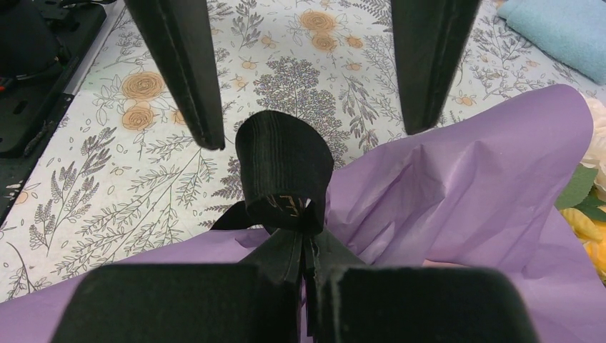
**Question:** What's the camera depth reading for the surface at <68, 153>? (in centimeters) A rough figure will do. Write numbers in words.
**Answer:** Twenty-five centimetres.

**Question:** how far away is the surface at <509, 233> from the camera in this shot
(in centimeters) A rough figure will do. Write numbers in words.
**Answer:** Sixteen centimetres.

**Question:** Is the surface at <566, 31> farther from the camera than the surface at <96, 214>, or is it the other way around?
**Answer:** The surface at <566, 31>.

**Question:** Is it more than 10 centimetres from the camera to the surface at <465, 261>?
**Answer:** Yes.

**Question:** Relative to the camera, is the surface at <214, 306> nearer than the surface at <530, 120>?
**Answer:** Yes.

**Question:** Can you estimate how far the surface at <566, 31> is from the surface at <96, 214>? (in centimeters) A rough figure will do. Write numbers in words.
**Answer:** Fifty-six centimetres.

**Question:** need distance the surface at <509, 233> to the surface at <68, 153>
(in centimeters) A rough figure will do. Write numbers in words.
**Answer:** Thirty-two centimetres.

